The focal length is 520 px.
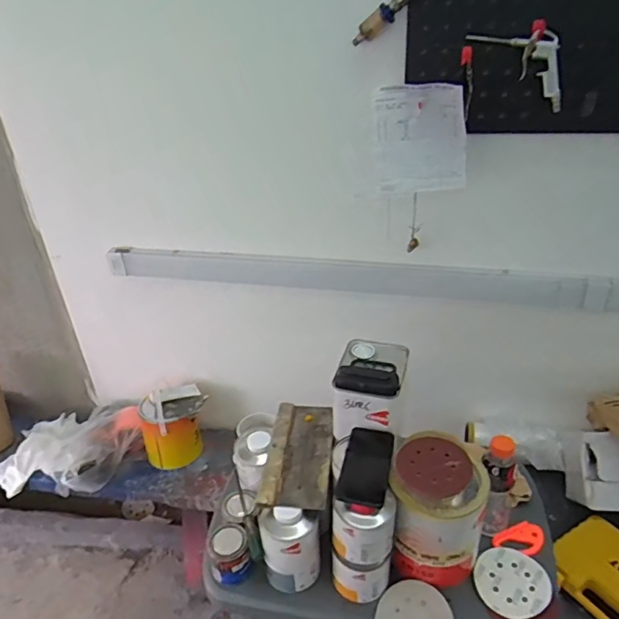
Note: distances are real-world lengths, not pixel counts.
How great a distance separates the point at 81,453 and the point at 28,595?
573 mm

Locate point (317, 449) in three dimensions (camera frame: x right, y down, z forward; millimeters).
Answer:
(14, 263, 972)

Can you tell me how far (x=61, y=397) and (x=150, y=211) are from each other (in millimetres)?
739

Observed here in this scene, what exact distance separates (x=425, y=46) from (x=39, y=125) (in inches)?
38.52

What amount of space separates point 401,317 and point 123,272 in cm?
76.3

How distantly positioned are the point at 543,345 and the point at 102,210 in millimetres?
1236

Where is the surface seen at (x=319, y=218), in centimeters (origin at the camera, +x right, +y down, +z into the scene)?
(2.5, -23.2, 131.3)

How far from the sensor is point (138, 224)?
150.3 cm

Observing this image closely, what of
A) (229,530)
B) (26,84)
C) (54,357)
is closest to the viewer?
(229,530)

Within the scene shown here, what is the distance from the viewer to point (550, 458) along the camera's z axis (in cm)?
123.7

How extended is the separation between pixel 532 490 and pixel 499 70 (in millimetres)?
830

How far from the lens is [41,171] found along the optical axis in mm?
1385

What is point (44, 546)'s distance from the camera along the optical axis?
1789 millimetres

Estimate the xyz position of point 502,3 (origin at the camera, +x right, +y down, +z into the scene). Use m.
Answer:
(0.340, -0.541, 0.914)

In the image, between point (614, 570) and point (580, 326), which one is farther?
point (580, 326)

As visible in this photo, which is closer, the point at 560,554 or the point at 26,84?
the point at 560,554

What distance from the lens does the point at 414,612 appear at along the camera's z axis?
867mm

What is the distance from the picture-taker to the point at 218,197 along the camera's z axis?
1438mm

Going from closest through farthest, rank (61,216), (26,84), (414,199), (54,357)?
(414,199)
(26,84)
(61,216)
(54,357)

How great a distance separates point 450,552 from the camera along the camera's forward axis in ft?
2.784

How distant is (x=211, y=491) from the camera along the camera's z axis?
4.590 ft

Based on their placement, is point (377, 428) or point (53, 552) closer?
point (377, 428)

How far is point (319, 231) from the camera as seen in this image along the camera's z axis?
4.360 feet
